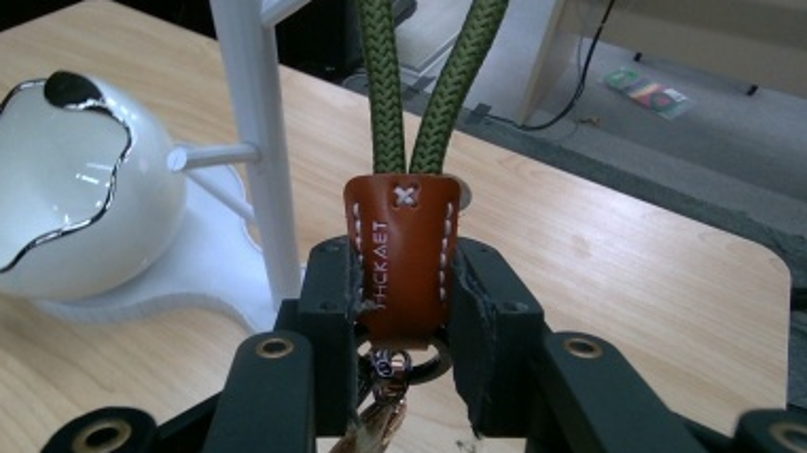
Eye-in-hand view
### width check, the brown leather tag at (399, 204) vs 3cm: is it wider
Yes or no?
no

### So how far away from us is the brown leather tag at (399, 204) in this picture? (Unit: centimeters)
approx. 8.6cm

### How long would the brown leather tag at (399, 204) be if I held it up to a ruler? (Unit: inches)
approx. 1.3in

